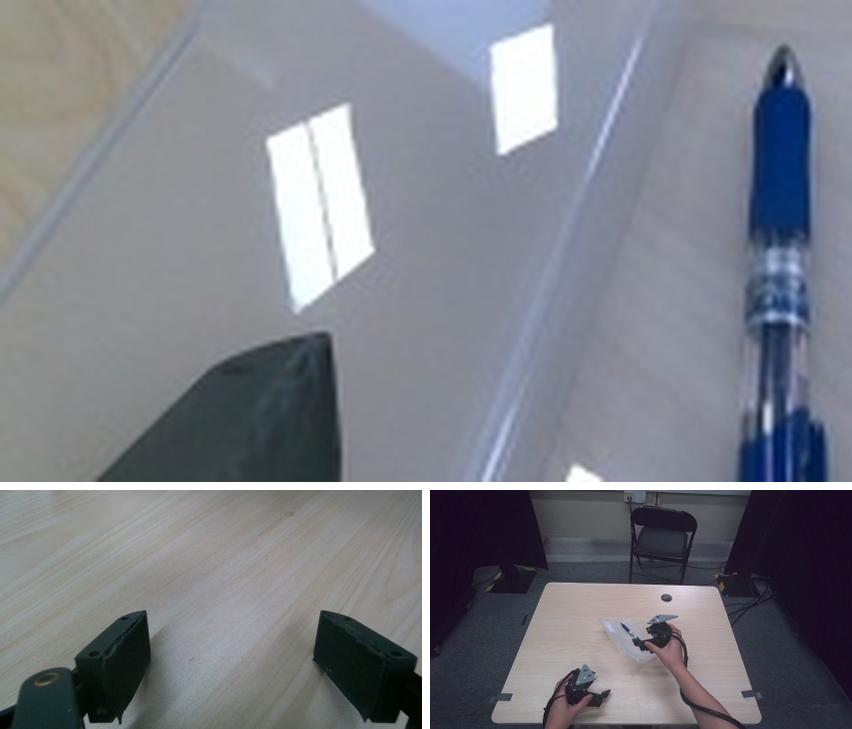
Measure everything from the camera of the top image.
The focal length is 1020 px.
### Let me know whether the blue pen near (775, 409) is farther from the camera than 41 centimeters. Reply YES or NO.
NO.

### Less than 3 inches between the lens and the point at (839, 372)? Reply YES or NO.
NO.

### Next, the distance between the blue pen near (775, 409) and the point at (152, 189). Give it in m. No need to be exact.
About 0.10 meters.

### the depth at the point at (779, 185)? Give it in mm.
About 192 millimeters.

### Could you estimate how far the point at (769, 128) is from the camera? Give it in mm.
About 202 millimeters.

